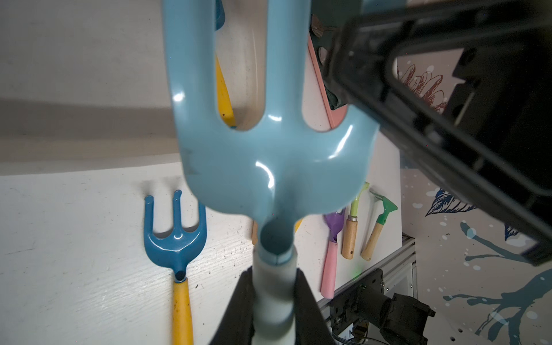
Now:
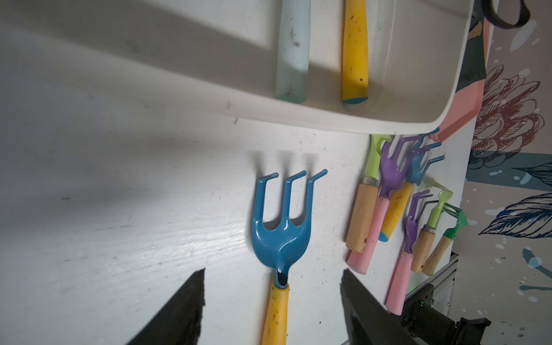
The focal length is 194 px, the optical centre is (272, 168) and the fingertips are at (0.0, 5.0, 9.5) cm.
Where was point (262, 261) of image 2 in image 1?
[156, 263]
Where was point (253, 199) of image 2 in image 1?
[144, 217]
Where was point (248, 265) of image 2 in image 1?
[149, 268]
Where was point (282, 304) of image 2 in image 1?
[181, 295]
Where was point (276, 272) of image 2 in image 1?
[174, 270]
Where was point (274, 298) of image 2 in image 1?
[174, 291]
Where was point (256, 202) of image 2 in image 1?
[146, 218]
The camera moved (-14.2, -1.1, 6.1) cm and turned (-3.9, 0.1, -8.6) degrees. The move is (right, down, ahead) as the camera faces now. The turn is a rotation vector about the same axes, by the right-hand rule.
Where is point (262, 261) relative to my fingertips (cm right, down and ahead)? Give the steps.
Same point in image 1: (156, 263)
Lens distortion: small
Corrected for the turn = (156, 263) rotated by (3.9, -0.1, 8.6) degrees = (147, 230)
Disparity in x = 147 - 262 = -115 px
Pixels from centre = 147 - 272 = -125 px
Depth = (focal length * move right - pixels from centre * move ahead) / disparity = (194 * (-14.2) - (-125) * 6.1) / (-115) = (-2754.8 - (-762.5)) / (-115) = -1992.3 / (-115) = 17.3 cm
Right of the camera ≈ -0.9 cm
Down from the camera ≈ 7.7 cm
From the fingertips = (right, down, depth) - fingertips = (-0.9, 7.7, 17.3) - (0.0, 5.0, 9.5) = (-0.9, 2.7, 7.8) cm
Between the fingers? no
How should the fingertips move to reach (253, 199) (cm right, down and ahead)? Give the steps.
Same point in image 1: (144, 217)
Lens distortion: small
Corrected for the turn = (144, 217) rotated by (3.9, -0.1, 8.6) degrees = (140, 184)
Disparity in x = 140 - 253 = -113 px
Pixels from centre = 140 - 272 = -132 px
Depth = (focal length * move right - pixels from centre * move ahead) / disparity = (194 * (-14.2) - (-132) * 6.1) / (-113) = (-2754.8 - (-805.2)) / (-113) = -1949.6 / (-113) = 17.3 cm
Right of the camera ≈ -1.7 cm
Down from the camera ≈ 2.6 cm
From the fingertips = (right, down, depth) - fingertips = (-1.7, 2.6, 17.3) - (0.0, 5.0, 9.5) = (-1.7, -2.4, 7.8) cm
Between the fingers? no
